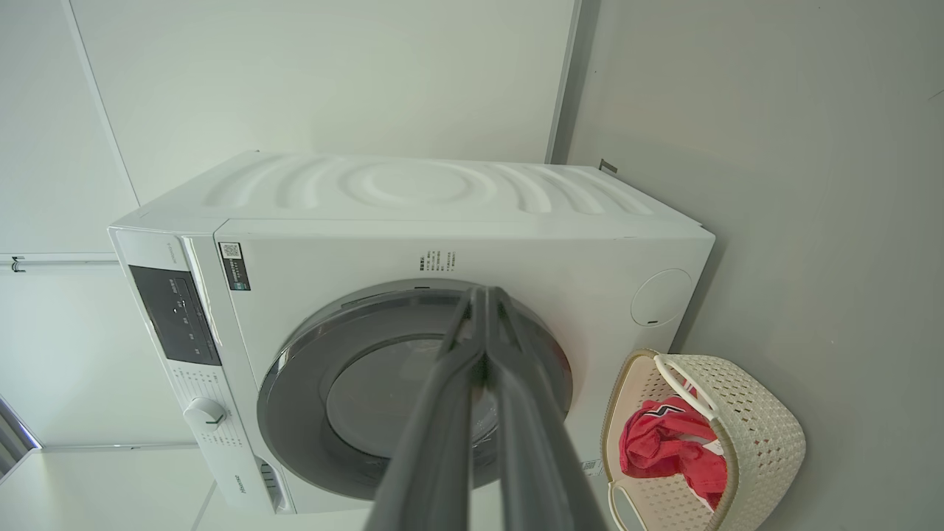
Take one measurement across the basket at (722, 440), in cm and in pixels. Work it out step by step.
Physical span ≈ 27.2 cm
Edges: (603, 440), (804, 440)
Apparent span = 804 - 603 = 201 px
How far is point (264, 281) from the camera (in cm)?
45.0
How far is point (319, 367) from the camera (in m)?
0.487
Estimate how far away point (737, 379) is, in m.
0.473
